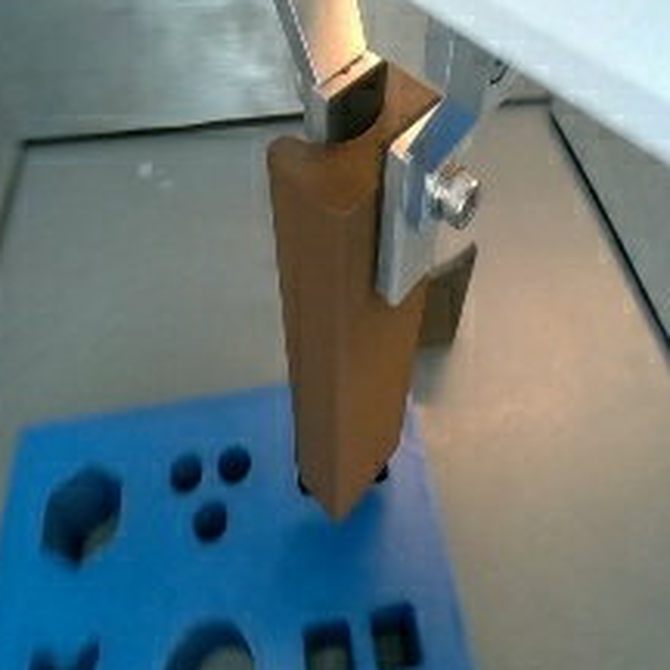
Checking: how far is the spot at [531, 203] from the spot at [376, 603]?
[A] 33 cm [B] 20 cm
[A]
depth from camera for the spot at [652, 286]
[A] 111 cm [B] 40 cm [C] 66 cm [D] 24 cm
[B]
Camera distance of the spot at [144, 193]?
[A] 45 cm [B] 28 cm
[A]
Okay, the spot at [531, 203] versus the spot at [215, 659]: which one's closer to the camera?
[A] the spot at [215, 659] [B] the spot at [531, 203]
[A]
